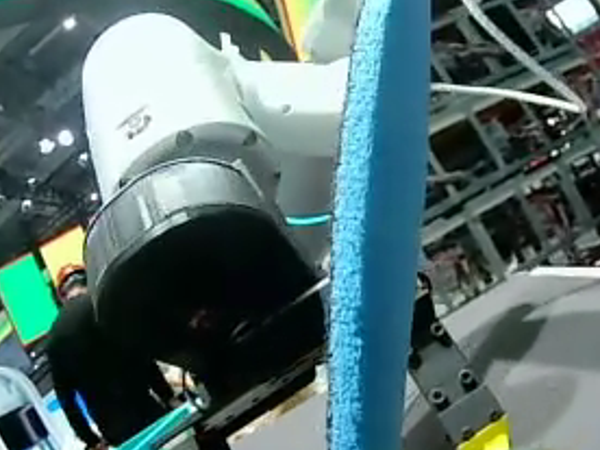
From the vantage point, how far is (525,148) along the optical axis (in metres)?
2.236

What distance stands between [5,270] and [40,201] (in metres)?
1.214

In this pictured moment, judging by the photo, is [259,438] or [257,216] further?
[259,438]

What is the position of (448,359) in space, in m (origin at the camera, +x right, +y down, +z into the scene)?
(0.052, 0.047, 0.151)

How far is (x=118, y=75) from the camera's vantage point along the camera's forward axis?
25.9 centimetres

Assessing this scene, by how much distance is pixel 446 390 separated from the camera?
0.144 meters

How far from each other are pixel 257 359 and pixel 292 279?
3.7 centimetres

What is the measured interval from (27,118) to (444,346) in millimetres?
6631

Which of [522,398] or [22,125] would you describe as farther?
[22,125]

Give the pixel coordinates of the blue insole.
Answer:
(368, 318)

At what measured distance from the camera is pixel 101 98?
258 mm

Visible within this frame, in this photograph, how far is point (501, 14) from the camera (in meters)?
2.245

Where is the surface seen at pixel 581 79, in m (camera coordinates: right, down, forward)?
(1.503, -0.923, 2.174)

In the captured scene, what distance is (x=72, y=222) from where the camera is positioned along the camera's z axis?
7262mm

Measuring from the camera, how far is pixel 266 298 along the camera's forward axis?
0.165m

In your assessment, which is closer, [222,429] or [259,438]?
[222,429]

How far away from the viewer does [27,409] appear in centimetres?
481.2

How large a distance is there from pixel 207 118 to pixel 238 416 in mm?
138
